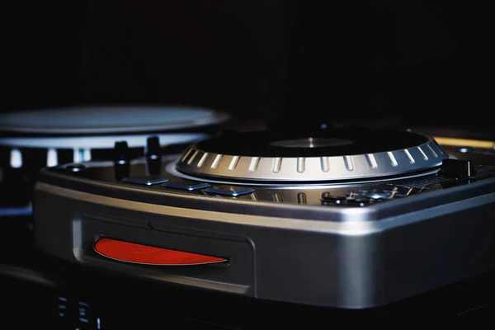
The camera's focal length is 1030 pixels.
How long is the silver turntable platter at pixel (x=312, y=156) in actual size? Roughly 18.2 centimetres
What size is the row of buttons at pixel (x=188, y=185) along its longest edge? Roughly 8.3 centimetres
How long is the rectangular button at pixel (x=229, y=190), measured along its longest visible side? Roughly 3.0 centimetres
